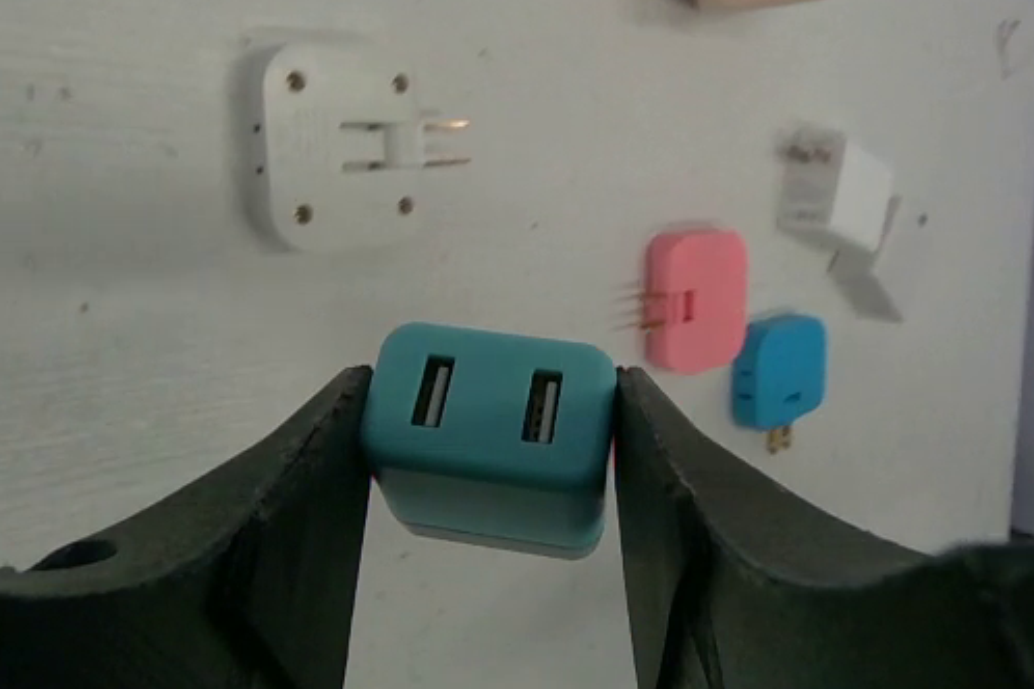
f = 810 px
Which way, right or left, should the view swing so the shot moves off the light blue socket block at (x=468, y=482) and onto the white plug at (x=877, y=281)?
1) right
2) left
1) right

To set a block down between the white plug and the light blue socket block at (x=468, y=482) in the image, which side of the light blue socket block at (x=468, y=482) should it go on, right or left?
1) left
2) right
2) right

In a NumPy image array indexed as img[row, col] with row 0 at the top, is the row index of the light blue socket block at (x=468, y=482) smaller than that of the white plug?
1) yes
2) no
2) no

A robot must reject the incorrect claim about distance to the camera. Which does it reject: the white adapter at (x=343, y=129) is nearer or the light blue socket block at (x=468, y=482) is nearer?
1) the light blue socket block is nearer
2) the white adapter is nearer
2) the white adapter is nearer

